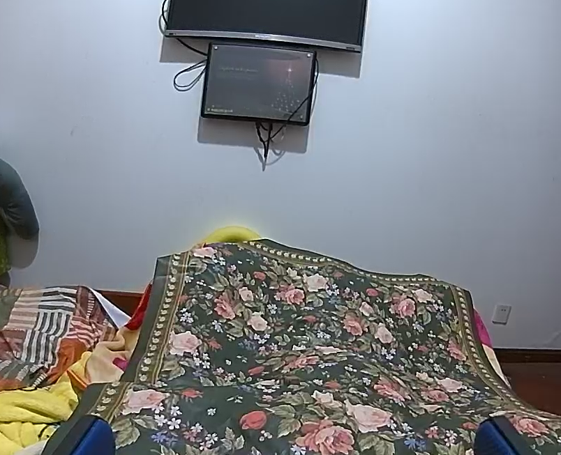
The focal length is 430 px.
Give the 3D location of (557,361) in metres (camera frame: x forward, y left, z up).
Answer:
(1.874, -1.499, -0.664)

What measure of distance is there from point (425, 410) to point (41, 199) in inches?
64.90

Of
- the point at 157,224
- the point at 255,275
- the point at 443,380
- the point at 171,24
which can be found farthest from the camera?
the point at 157,224

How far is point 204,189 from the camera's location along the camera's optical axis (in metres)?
1.634

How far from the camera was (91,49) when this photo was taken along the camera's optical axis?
1494 mm

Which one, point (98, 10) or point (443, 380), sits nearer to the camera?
point (443, 380)

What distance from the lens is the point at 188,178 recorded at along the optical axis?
162.3cm

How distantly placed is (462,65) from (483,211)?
0.631 m

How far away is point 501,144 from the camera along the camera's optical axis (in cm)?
164.1

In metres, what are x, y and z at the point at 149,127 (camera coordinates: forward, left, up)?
(1.572, 0.499, 0.398)

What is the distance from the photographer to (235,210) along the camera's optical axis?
1659mm

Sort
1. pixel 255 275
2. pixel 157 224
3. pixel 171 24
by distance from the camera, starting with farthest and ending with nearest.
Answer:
pixel 157 224 → pixel 171 24 → pixel 255 275

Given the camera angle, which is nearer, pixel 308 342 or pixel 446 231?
pixel 308 342

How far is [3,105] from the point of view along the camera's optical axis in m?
1.497

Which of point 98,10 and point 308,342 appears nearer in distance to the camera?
point 308,342

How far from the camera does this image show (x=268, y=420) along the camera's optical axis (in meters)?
0.405

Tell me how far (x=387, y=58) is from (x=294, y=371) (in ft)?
4.486

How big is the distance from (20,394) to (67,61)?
4.807 feet

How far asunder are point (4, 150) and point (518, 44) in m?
2.232

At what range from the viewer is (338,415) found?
0.432m

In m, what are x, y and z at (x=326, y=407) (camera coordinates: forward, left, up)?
(0.442, -0.051, -0.198)

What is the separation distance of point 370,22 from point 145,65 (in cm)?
87.6

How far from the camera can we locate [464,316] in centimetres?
93.9
